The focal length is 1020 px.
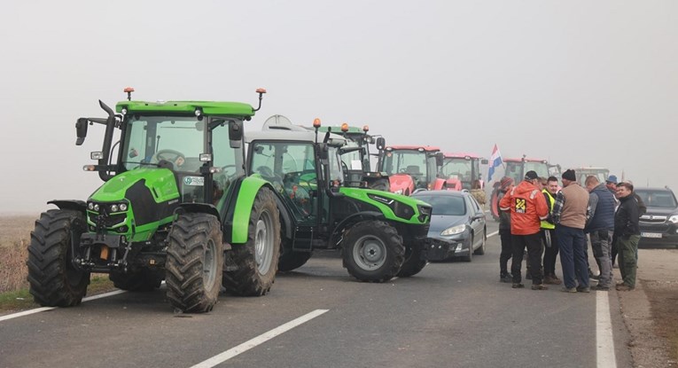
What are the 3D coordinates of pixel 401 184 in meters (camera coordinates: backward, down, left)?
(-29.88, 0.03, -1.84)

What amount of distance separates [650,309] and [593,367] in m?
5.18

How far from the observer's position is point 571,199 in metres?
16.3

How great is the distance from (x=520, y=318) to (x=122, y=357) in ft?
17.8

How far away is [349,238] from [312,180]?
1.57 meters

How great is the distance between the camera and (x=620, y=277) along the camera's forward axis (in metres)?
19.1

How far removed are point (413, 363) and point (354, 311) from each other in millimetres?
3625

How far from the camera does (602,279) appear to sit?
1684cm

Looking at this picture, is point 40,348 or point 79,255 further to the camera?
point 79,255

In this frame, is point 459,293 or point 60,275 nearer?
point 60,275

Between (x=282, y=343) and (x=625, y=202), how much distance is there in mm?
9058

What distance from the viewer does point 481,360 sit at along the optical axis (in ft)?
31.0

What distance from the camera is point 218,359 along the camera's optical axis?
9102 millimetres

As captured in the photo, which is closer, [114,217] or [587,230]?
[114,217]

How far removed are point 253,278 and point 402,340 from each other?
12.9ft

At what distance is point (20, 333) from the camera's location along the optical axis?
33.9ft

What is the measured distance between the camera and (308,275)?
17984 millimetres

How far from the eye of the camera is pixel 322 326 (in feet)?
37.3

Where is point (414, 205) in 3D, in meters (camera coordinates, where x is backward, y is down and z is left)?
(-17.56, 0.37, -1.30)

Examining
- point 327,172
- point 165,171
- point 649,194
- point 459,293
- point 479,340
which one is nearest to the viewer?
point 479,340

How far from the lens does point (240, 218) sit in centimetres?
1367

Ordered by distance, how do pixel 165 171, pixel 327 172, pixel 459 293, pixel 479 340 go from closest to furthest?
pixel 479 340 < pixel 165 171 < pixel 459 293 < pixel 327 172

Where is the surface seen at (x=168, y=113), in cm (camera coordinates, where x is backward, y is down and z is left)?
(-1337, -93, 223)
